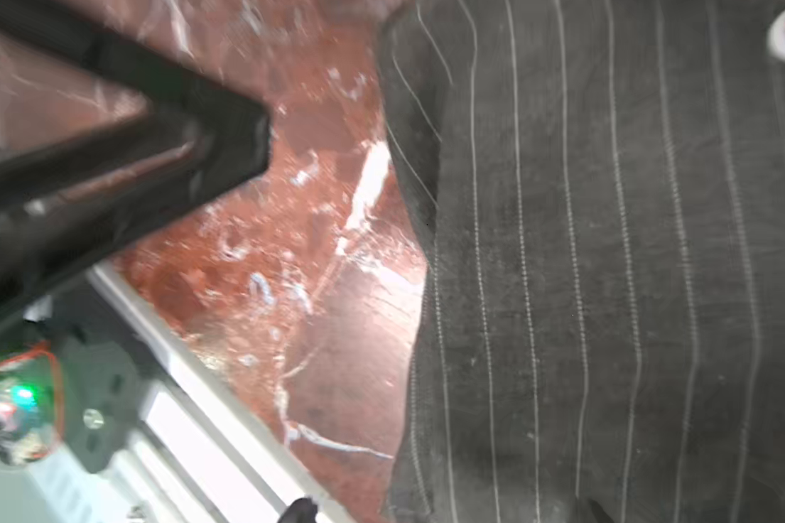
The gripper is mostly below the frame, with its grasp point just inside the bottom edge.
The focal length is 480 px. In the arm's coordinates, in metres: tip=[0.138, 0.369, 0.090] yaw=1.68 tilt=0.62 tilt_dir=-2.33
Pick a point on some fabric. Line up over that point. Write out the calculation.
Fabric: at (741, 248)
Going straight down, the gripper lands at: (482, 457)
Error right in the image: about 0.058 m
Error up in the image: about 0.050 m
Image right, in the arm's axes = (cos(yaw), sin(yaw)) = (cos(1.68), sin(1.68)) = (-0.109, 0.994)
Image up, in the arm's axes = (-sin(yaw), cos(yaw)) = (-0.994, -0.109)
Move = error right * image right + error up * image up = 0.058 * (-0.109, 0.994) + 0.050 * (-0.994, -0.109) = (-0.056, 0.052) m
Target = tip + move = (0.138, 0.369) + (-0.056, 0.052) = (0.082, 0.421) m
Distance to move = sqrt((-0.056)^2 + 0.052^2) = 0.076 m
Lined up to begin with (within 0.02 m)? 0.076 >= 0.02, so no
